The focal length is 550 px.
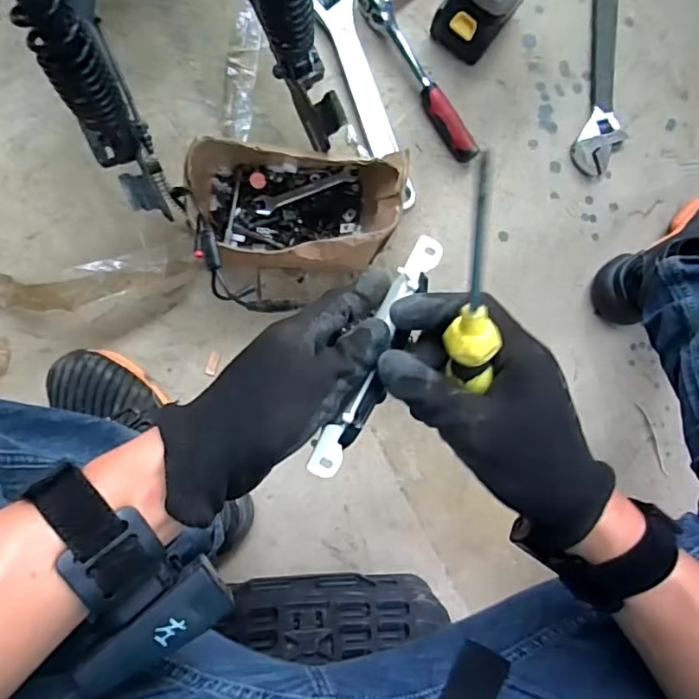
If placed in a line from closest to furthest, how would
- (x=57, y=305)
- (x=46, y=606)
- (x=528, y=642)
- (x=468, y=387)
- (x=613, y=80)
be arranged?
(x=46, y=606)
(x=468, y=387)
(x=528, y=642)
(x=57, y=305)
(x=613, y=80)

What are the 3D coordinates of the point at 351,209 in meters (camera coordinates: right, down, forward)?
(0.003, -0.172, 0.667)

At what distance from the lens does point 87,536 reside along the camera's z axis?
0.757ft

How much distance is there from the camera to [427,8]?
0.689 metres

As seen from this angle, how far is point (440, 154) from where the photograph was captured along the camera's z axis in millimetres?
695

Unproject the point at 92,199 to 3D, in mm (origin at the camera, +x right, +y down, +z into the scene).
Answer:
(-290, -171, 629)

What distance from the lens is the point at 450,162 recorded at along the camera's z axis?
0.696 meters

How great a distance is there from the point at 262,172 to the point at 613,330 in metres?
0.488

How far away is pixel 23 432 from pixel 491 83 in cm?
65.3

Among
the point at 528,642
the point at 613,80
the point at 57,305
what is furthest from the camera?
the point at 613,80

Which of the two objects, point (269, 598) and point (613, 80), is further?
point (613, 80)

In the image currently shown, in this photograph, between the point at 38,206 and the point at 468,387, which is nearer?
the point at 468,387

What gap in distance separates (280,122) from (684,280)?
504mm

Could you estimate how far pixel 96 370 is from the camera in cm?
58.0

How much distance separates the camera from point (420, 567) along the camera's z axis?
26.39 inches

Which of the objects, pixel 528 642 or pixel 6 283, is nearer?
pixel 528 642

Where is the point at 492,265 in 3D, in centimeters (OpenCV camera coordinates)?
(18.4, -10.9, 69.0)

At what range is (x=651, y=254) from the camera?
2.103 ft

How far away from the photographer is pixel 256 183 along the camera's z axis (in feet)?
2.105

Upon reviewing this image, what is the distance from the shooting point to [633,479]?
27.67 inches

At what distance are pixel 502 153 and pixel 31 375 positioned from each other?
2.058ft

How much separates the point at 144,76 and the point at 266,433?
0.563m

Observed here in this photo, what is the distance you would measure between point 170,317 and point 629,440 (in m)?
0.601
